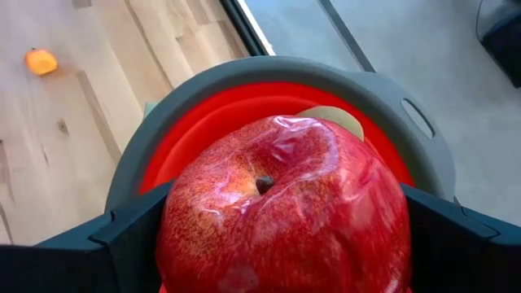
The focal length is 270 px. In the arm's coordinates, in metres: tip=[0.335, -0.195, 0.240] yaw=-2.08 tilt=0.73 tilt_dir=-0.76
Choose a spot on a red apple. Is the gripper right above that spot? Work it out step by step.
Red apple: pixel (285, 212)
Going straight down, the gripper lands at: (285, 189)
Gap right in the image: about -0.012 m
Gap up in the image: about -0.014 m
Image right, in the arm's axes = (cos(yaw), sin(yaw)) = (cos(-2.08), sin(-2.08)) = (-0.487, -0.873)
Image up, in the arm's axes = (-sin(yaw), cos(yaw)) = (0.873, -0.487)
Move = gap right * image right + gap up * image up = -0.012 * (-0.487, -0.873) + (-0.014) * (0.873, -0.487) = (-0.006, 0.017) m
Target = tip + move = (0.335, -0.195) + (-0.006, 0.017) = (0.329, -0.178) m
Length of the move = sqrt((-0.006)^2 + 0.017^2) = 0.018 m
Lined up (within 0.02 m)? 0.018 < 0.02, so yes
